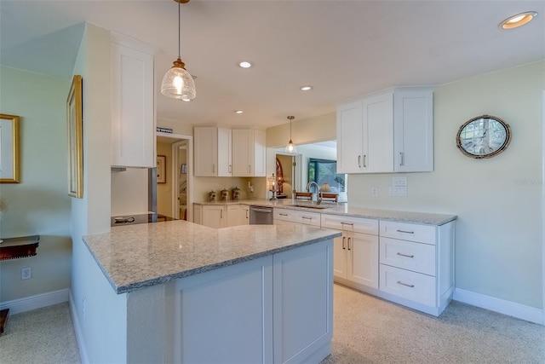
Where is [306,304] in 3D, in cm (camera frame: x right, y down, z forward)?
(23, 81, 166)

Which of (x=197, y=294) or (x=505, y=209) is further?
(x=505, y=209)

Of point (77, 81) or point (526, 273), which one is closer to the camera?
point (77, 81)

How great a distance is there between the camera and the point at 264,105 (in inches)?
137

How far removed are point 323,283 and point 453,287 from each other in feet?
6.13

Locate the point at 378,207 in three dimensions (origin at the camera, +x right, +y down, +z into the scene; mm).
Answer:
(1397, 337, 3299)

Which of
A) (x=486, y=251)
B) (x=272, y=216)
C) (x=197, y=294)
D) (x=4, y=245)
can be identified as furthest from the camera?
(x=272, y=216)

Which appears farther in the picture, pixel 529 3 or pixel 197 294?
pixel 529 3

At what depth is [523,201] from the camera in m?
2.32

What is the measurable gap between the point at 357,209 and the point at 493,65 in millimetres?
1988

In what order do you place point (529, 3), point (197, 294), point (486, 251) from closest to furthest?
point (197, 294) → point (529, 3) → point (486, 251)

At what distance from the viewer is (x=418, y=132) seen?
2.86 meters

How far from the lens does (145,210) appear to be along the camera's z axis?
9.47 feet

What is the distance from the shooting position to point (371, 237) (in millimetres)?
2758

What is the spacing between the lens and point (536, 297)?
225cm

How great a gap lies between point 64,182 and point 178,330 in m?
2.39

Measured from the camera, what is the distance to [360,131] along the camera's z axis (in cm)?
320

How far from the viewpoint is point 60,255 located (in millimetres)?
2596

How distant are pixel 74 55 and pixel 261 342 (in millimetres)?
2627

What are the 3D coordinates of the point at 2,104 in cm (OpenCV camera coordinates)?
(-249, -71, 231)

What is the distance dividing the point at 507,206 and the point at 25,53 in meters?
4.49

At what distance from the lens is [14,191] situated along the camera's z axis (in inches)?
93.0

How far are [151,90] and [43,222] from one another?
6.00ft
